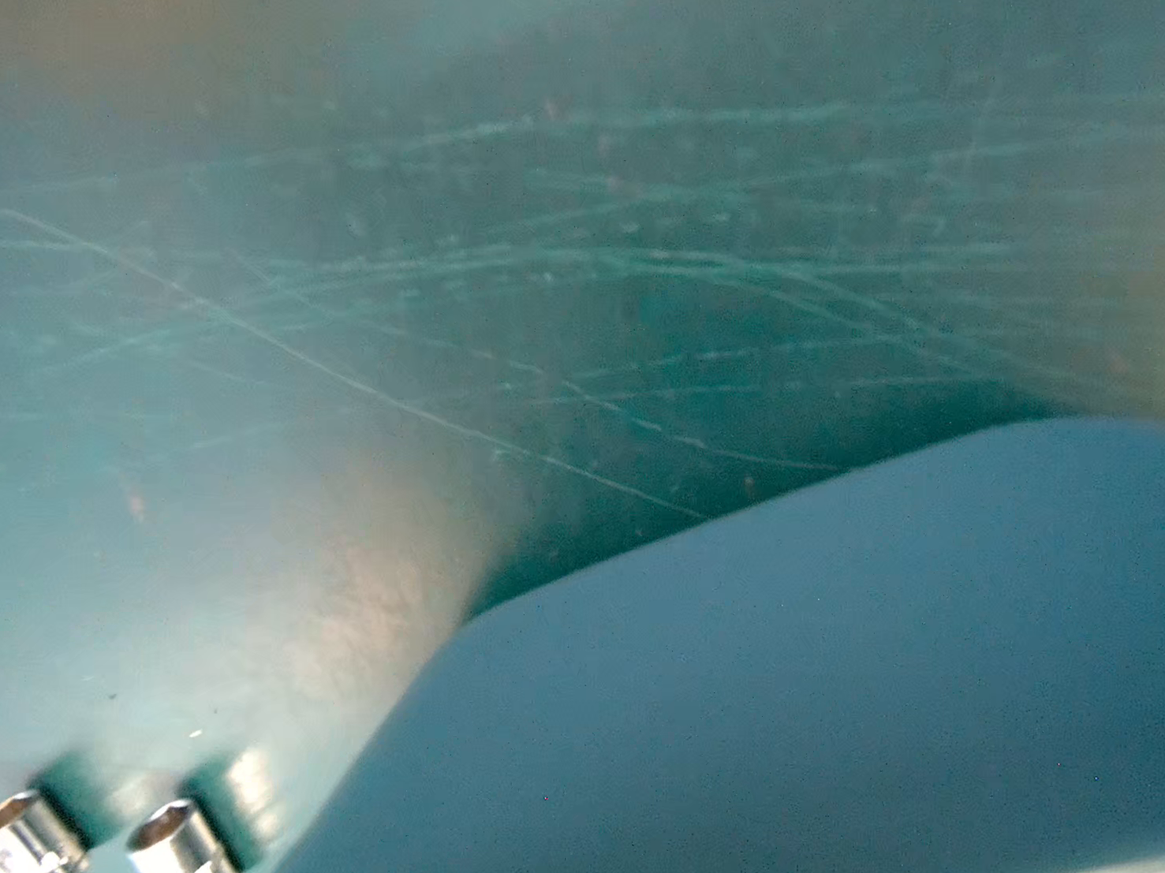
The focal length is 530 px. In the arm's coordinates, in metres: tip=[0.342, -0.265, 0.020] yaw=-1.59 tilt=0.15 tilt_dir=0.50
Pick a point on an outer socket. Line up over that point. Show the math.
Outer socket: at (179, 858)
Where the gripper would land: (620, 706)
Gap right in the picture ~ -0.096 m
Gap up in the picture ~ -0.040 m
Picture right, in the arm's axes = (cos(yaw), sin(yaw)) = (cos(-1.59), sin(-1.59)) = (-0.019, -1.000)
Picture up, in the arm's axes = (-sin(yaw), cos(yaw)) = (1.000, -0.019)
Move = gap right * picture right + gap up * picture up = -0.096 * (-0.019, -1.000) + (-0.040) * (1.000, -0.019) = (-0.038, 0.097) m
New position = tip + move = (0.342, -0.265) + (-0.038, 0.097) = (0.304, -0.168) m
Length of the move = sqrt((-0.038)**2 + 0.097**2) = 0.104 m
Lined up before moving (within 0.02 m)? 0.104 >= 0.02, so no
